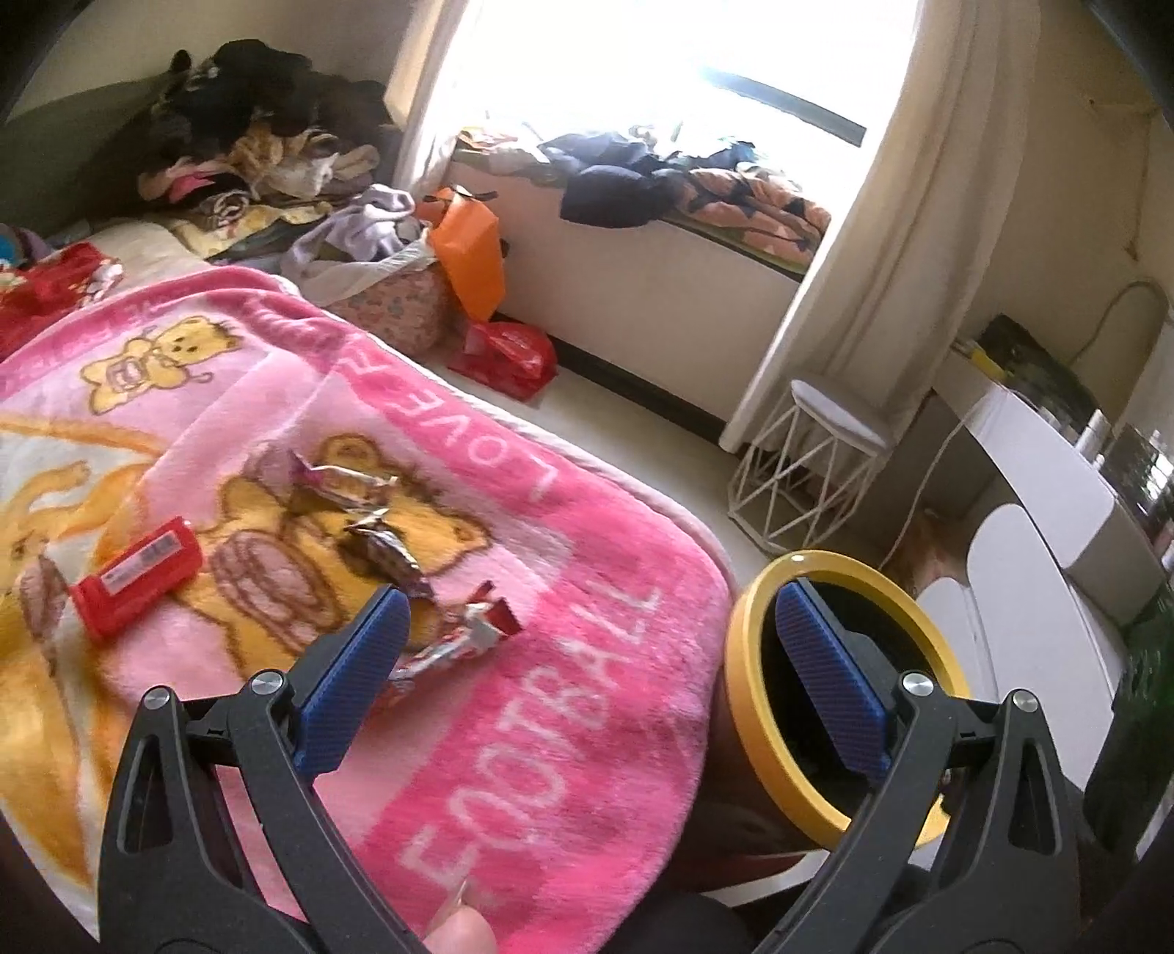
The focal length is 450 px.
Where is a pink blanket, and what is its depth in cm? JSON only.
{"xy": [558, 587], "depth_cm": 29.0}
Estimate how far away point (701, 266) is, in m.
1.30
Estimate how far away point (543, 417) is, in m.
1.38
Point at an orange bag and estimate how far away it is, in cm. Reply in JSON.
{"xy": [469, 249], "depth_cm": 126.8}
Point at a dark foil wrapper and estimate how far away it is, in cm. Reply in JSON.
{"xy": [384, 551], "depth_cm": 24.4}
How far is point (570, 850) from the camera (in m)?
0.16
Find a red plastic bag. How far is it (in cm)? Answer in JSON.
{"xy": [506, 353], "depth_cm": 140.5}
